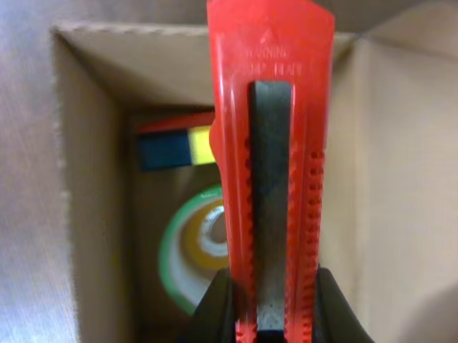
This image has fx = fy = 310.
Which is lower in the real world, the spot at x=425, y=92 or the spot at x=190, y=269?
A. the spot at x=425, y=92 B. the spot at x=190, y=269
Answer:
B. the spot at x=190, y=269
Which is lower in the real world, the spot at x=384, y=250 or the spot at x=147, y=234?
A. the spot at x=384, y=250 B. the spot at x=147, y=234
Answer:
B. the spot at x=147, y=234
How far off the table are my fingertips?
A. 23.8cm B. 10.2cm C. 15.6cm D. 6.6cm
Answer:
C. 15.6cm
